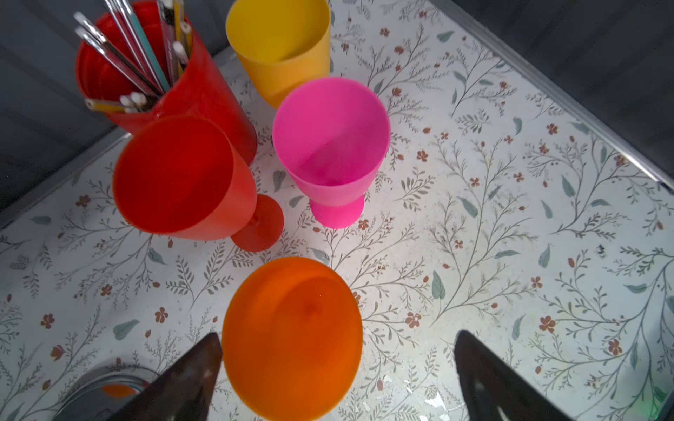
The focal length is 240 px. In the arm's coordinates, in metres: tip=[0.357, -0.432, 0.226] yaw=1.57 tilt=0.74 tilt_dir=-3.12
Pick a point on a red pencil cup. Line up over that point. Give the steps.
Red pencil cup: at (200, 95)
Where the gripper would land: (338, 303)
Offset right in the picture ≈ -0.124 m
Offset up in the picture ≈ 0.177 m
Picture right, in the arm's axes = (cos(yaw), sin(yaw)) = (cos(1.57), sin(1.57)) = (0.001, 1.000)
Picture up, in the arm's axes = (-sin(yaw), cos(yaw)) = (-1.000, 0.001)
Move = offset right · picture right + offset up · picture up = -0.124 · (0.001, 1.000) + 0.177 · (-1.000, 0.001) = (-0.177, -0.124) m
Target = tip + move = (0.357, -0.432) + (-0.177, -0.124) = (0.180, -0.556) m
Distance to move = √((-0.177)² + (-0.124)²) = 0.216 m
Lined up before moving (within 0.02 m)? 0.216 ≥ 0.02, so no
